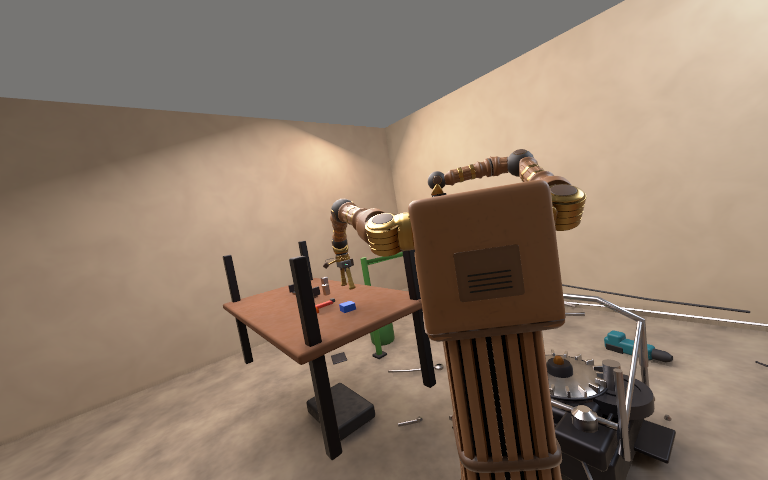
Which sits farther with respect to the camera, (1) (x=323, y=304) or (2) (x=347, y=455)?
(2) (x=347, y=455)

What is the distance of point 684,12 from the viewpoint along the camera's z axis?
2089 mm

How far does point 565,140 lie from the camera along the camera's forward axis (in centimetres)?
278.9

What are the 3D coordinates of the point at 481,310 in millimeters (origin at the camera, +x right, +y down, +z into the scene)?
(232, 167, 695)

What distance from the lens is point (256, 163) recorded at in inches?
134.31

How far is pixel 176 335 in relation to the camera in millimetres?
2879

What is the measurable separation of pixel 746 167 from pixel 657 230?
62.5 centimetres

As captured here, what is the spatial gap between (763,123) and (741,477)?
2152 mm

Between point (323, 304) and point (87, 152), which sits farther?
point (87, 152)

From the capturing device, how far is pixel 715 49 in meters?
2.013

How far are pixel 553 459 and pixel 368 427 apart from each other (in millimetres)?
1292

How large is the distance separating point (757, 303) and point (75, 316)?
17.204 feet

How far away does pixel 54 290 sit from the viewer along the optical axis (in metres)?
2.386

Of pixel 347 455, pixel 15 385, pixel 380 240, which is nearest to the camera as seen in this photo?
pixel 380 240

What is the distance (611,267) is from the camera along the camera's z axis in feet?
8.821

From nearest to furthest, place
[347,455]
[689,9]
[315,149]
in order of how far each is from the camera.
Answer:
[347,455] < [689,9] < [315,149]

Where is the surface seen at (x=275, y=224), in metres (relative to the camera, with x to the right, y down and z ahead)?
(-1.306, -0.187, 3.523)

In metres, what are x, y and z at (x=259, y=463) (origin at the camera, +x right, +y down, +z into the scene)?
(-0.686, 1.232, 1.614)

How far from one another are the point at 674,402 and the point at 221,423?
274.8 cm

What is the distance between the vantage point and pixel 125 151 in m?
2.691

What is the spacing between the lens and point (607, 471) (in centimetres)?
111.0

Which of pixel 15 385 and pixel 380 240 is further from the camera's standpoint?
pixel 15 385

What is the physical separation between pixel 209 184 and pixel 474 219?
3.227 metres
